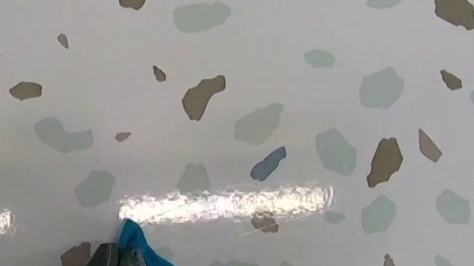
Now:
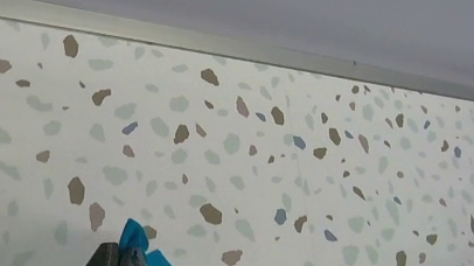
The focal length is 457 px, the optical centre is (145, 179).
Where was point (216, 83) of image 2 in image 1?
[471, 22]
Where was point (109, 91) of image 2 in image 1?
[221, 80]
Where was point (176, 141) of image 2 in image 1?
[373, 181]
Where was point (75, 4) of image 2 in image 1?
out of view
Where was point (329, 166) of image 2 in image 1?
out of view
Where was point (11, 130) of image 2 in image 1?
[4, 205]
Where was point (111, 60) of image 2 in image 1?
[226, 0]
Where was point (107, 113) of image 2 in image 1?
[218, 135]
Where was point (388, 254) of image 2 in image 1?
out of view
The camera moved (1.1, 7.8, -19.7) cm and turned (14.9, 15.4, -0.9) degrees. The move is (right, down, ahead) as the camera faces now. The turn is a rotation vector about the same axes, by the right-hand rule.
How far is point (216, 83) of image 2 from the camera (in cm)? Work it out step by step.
In image 1: (471, 22)
Lens distortion: too large to triangulate
Depth by eye ≈ 41.2 cm
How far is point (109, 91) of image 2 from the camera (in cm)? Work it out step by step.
In image 1: (221, 80)
Lens distortion: small
Without the rotation = (221, 80) rotated by (-14.9, -15.4, 0.9) degrees = (97, 202)
Shift in y = 202 − 91 = 111 px
Pixels from centre = 202 − 179 = 23 px
Depth = (focal length × move down − pixels from centre × move ahead) ÷ shift = (457 × 7.8 − 23 × (-19.7)) ÷ 111 = (3564.6 − (-453.1)) ÷ 111 = 4017.7 ÷ 111 = 36.2 cm
